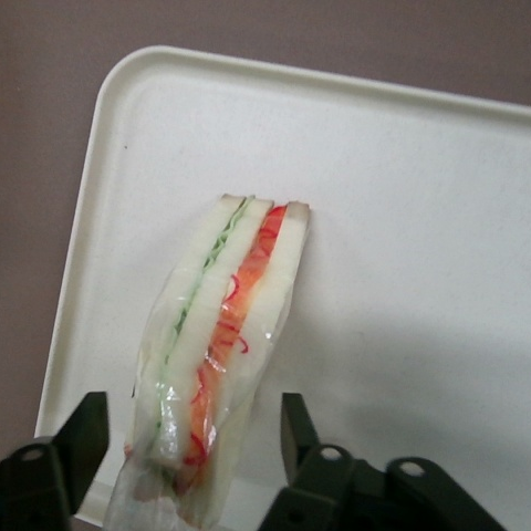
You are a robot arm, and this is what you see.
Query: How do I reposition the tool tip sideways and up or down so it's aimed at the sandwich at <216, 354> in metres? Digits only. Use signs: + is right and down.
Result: +0.008, -0.022
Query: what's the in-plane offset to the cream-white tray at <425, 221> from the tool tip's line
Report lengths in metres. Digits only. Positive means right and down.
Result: +0.108, -0.068
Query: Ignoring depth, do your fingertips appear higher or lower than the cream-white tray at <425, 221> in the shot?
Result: lower
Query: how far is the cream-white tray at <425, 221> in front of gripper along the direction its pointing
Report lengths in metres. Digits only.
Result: 0.056
